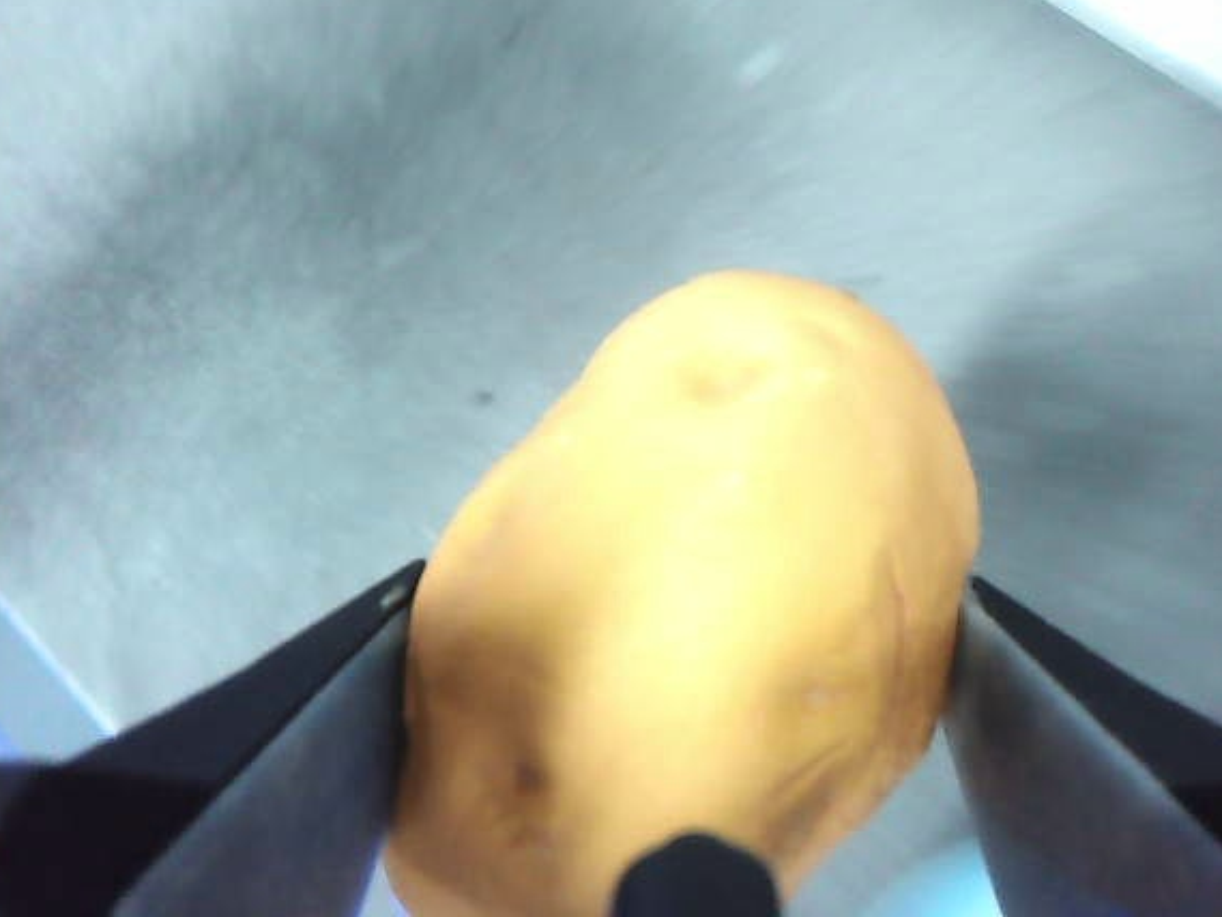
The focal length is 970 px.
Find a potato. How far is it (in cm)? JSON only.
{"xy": [686, 615], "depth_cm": 9.4}
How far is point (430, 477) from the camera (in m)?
0.304
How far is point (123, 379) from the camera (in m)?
0.324
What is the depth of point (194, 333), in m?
0.323
